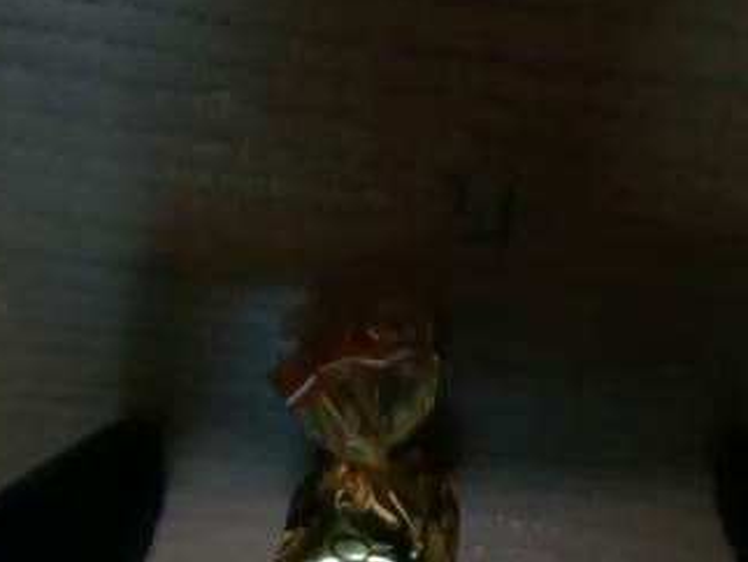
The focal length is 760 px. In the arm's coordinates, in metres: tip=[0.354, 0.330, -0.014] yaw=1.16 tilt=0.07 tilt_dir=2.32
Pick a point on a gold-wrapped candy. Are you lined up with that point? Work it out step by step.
Gold-wrapped candy: at (368, 546)
Where the gripper would land: (451, 424)
Error right in the picture ~ -0.010 m
Error up in the picture ~ 0.000 m
Picture right, in the arm's axes = (cos(yaw), sin(yaw)) = (cos(1.16), sin(1.16)) = (0.399, 0.917)
Picture up, in the arm's axes = (-sin(yaw), cos(yaw)) = (-0.917, 0.399)
Move = error right * picture right + error up * picture up = -0.010 * (0.399, 0.917) + 0.000 * (-0.917, 0.399) = (-0.004, -0.009) m
Target = tip + move = (0.354, 0.330) + (-0.004, -0.009) = (0.350, 0.321) m
Length of the move = sqrt((-0.004)**2 + (-0.009)**2) = 0.010 m
Lined up (within 0.02 m)? 0.010 < 0.02, so yes
